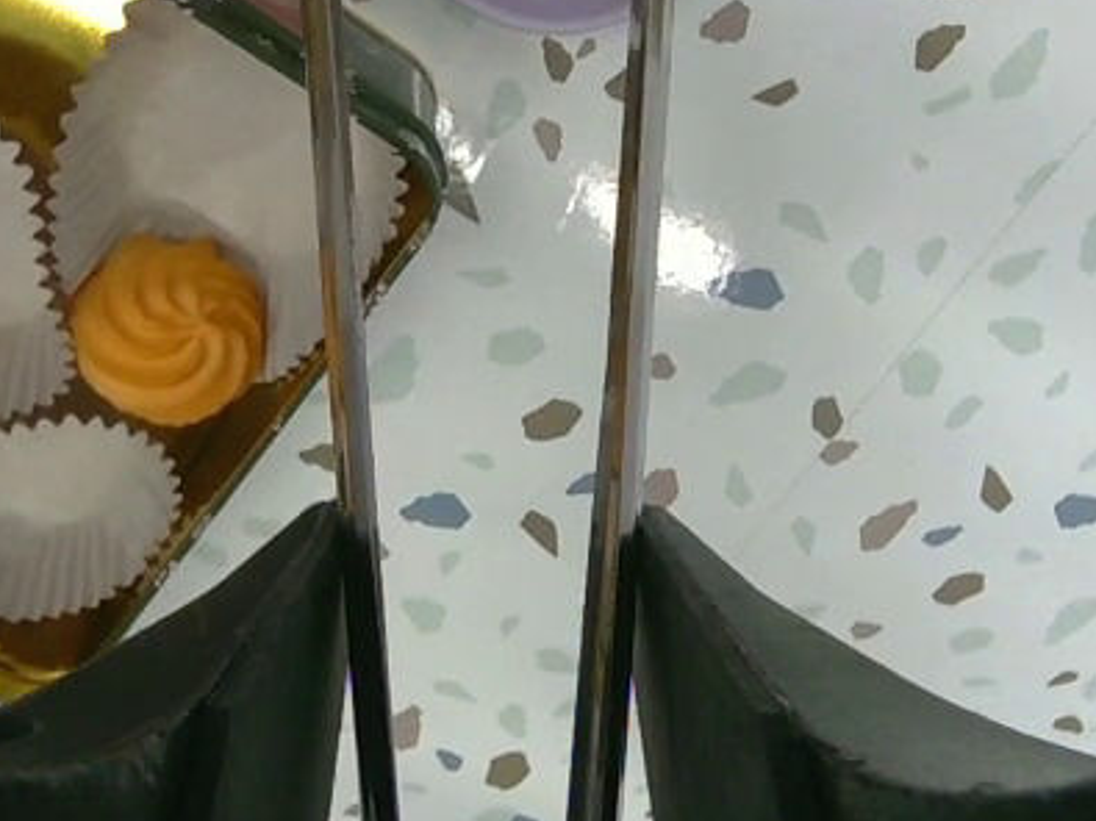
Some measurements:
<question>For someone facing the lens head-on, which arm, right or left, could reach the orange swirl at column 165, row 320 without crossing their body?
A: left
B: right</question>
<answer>B: right</answer>
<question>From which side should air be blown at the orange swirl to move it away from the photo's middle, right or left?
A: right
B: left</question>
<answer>A: right</answer>
